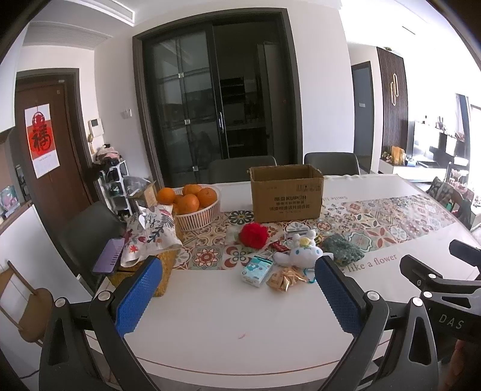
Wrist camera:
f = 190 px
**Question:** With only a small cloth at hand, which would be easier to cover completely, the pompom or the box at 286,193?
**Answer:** the pompom

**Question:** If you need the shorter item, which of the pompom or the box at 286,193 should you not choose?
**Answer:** the box

